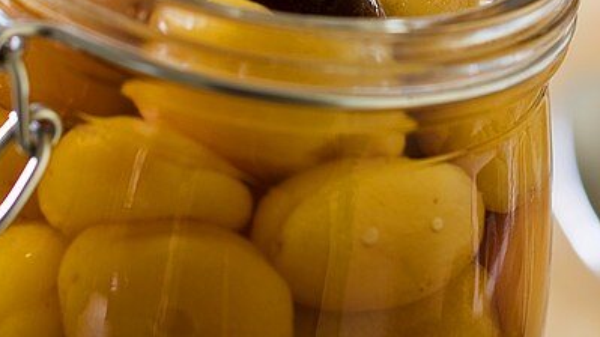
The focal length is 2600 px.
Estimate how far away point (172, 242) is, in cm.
35.0
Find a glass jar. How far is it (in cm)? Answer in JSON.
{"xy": [193, 191], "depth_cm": 35.0}
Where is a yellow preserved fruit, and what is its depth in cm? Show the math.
Location: (269, 128)
Edges: (137, 109), (405, 145)
Span in the image = sqrt((405 - 137)**2 + (145 - 109)**2) = 270 px
Real span ~ 3.7 cm
Depth = focal length * real span / span in the image = 2600 * 3.7 / 270 = 35.6 cm
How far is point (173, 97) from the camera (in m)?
0.351
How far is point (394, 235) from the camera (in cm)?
35.6
